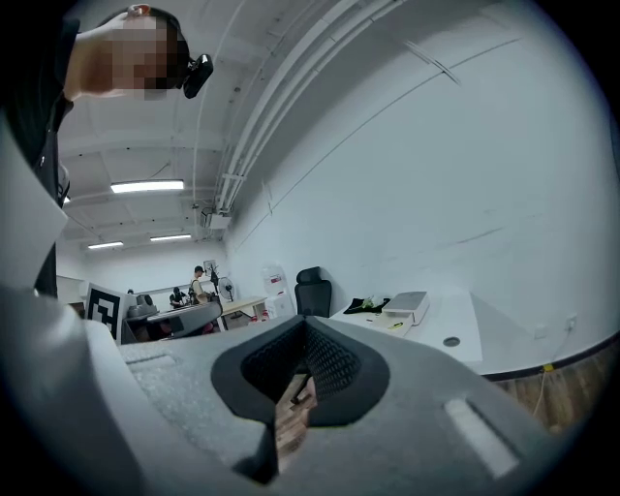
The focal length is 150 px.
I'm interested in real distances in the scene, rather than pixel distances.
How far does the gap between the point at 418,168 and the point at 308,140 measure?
1.179 meters

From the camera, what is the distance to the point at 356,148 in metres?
1.039

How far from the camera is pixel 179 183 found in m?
1.683

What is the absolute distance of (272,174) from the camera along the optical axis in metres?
2.028

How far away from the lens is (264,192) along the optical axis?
2231 millimetres

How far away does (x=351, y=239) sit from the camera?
1206 mm

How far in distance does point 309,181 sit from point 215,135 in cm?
195.8

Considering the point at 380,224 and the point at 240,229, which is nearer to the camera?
the point at 380,224

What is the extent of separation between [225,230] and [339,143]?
4663mm

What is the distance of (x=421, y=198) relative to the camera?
2.506 ft

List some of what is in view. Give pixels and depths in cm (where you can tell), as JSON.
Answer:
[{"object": "grey box", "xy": [407, 305], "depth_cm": 65.4}, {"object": "table", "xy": [455, 325]}]

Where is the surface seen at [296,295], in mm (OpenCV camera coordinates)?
(-130, 560, 1635)

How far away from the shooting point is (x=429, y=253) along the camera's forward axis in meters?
0.769

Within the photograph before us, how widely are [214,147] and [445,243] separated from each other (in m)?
3.320

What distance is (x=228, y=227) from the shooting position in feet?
14.231

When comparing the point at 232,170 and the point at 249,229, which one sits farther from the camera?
the point at 249,229

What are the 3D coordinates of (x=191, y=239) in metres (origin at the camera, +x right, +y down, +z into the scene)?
(-4.144, -0.265, 4.409)
